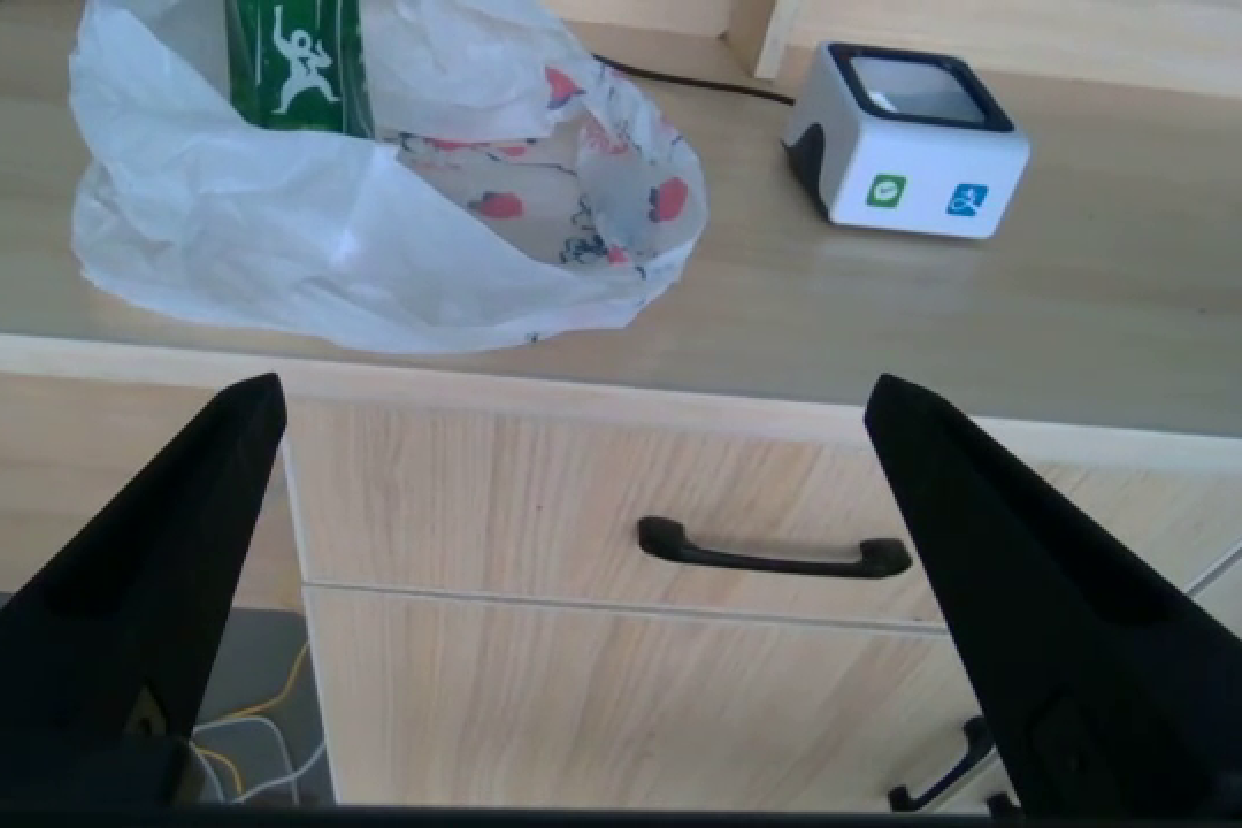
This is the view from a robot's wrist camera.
Operator: the small white scanner, width
Robot: 0.127 meters.
Operator: what is distance of the black drawer handle to the camera
Robot: 0.336 meters.
Operator: Can you tell how far the small white scanner is from the camera?
Robot: 0.379 meters.
